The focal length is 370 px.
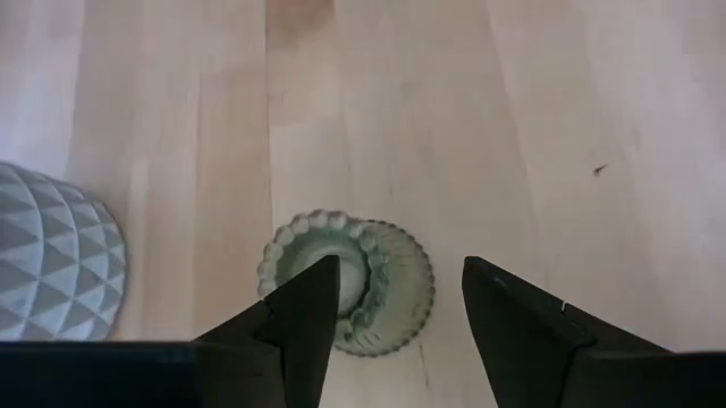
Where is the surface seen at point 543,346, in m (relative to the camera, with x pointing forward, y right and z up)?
(0.066, 0.032, -0.025)

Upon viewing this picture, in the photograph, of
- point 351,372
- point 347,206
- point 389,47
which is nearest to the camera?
point 351,372

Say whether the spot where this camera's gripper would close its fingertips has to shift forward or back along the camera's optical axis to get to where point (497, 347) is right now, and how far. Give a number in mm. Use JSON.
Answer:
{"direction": "back", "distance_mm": 26}

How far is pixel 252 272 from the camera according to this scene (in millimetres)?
207

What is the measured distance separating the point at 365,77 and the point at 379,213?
8.6cm

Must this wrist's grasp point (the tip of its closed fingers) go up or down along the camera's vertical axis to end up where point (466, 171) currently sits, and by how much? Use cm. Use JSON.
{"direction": "up", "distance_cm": 3.9}

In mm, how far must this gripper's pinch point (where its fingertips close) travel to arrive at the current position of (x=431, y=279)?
84

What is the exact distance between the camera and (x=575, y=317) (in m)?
0.068

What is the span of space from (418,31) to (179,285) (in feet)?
0.686

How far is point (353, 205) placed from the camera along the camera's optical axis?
20.7cm

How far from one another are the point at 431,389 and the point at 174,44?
0.273 meters

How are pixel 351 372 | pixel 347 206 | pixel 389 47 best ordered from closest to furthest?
pixel 351 372 → pixel 347 206 → pixel 389 47

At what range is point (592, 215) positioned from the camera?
0.187 meters

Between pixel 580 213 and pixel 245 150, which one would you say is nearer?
pixel 580 213

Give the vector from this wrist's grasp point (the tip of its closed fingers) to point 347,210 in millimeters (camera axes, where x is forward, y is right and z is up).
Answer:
(97, -21, 18)

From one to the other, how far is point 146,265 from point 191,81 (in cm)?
12.3

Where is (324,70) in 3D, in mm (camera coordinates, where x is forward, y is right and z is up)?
(230, -26, 86)

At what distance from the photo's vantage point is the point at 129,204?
229 millimetres

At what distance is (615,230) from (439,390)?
0.390 feet

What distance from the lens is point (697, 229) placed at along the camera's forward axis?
0.178 metres

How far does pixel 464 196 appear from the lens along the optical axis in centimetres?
19.9

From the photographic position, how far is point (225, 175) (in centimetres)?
22.4

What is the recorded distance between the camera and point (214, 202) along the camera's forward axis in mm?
220

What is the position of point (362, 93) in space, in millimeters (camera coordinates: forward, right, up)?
(223, -2, 70)

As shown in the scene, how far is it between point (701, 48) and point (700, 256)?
0.115m

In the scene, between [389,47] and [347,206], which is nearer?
[347,206]
